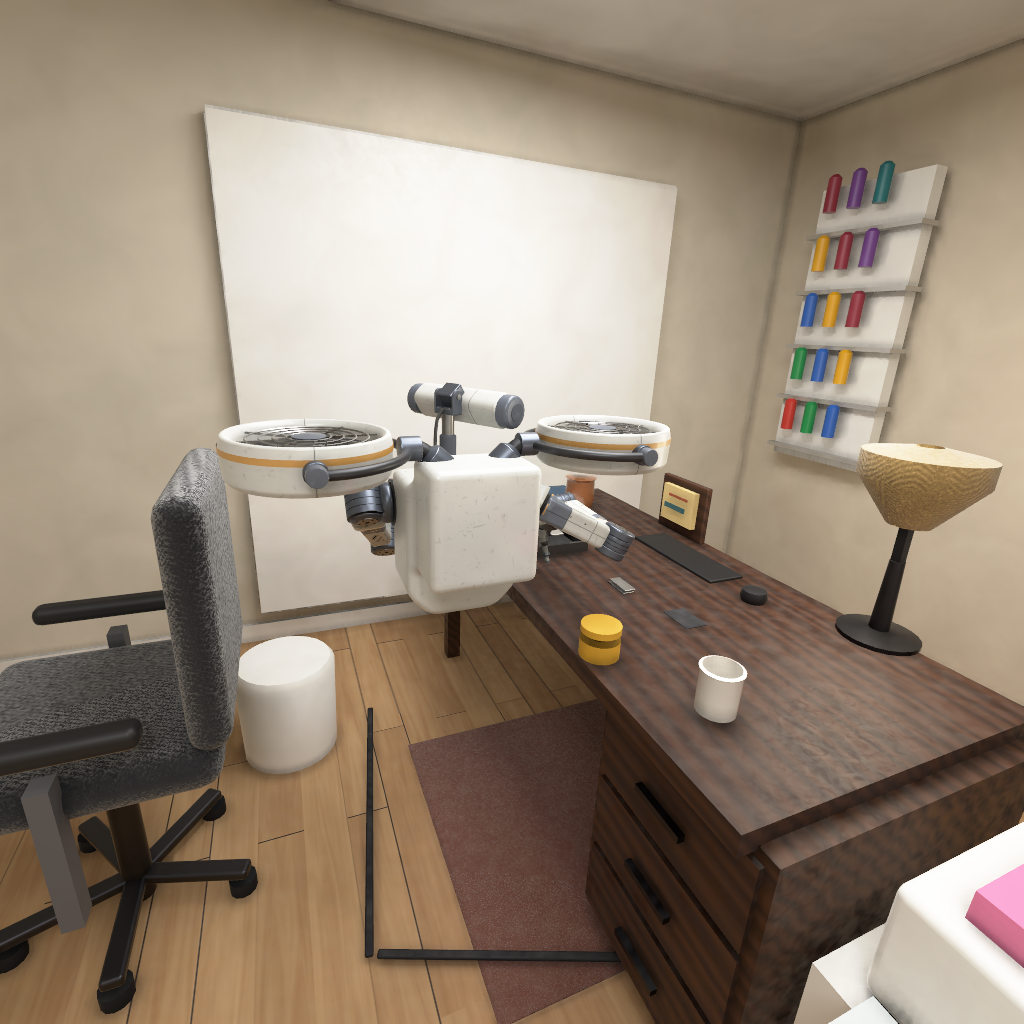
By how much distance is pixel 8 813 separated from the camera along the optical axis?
3.427 feet

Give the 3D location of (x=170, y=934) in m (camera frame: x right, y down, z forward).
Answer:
(-0.874, 1.081, 1.405)

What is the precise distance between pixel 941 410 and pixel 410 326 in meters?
2.435

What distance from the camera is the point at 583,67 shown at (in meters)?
2.498

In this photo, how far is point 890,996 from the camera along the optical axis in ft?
2.671

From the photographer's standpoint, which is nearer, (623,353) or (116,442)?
(116,442)

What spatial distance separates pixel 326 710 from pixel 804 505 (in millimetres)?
2767

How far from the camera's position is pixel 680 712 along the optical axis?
1148mm

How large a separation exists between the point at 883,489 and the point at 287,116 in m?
2.449

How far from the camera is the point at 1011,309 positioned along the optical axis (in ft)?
7.306

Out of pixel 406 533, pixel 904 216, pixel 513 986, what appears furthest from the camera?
pixel 904 216

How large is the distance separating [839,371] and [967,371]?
499 mm

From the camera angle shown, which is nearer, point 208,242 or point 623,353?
point 208,242

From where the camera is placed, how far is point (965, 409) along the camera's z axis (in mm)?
2405

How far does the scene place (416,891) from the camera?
1.540 metres

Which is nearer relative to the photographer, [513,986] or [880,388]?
[513,986]

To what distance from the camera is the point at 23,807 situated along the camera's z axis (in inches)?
39.89

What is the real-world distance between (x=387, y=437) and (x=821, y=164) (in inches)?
126.41

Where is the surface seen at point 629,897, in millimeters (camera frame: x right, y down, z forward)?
(273, 895, 1276)

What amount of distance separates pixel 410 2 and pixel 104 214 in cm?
138.8

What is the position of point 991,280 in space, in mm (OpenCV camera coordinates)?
(1990, -961, 2280)

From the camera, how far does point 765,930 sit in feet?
2.959

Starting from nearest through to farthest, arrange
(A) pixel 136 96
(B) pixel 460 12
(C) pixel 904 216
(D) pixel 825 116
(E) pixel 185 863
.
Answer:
(E) pixel 185 863 → (A) pixel 136 96 → (B) pixel 460 12 → (C) pixel 904 216 → (D) pixel 825 116
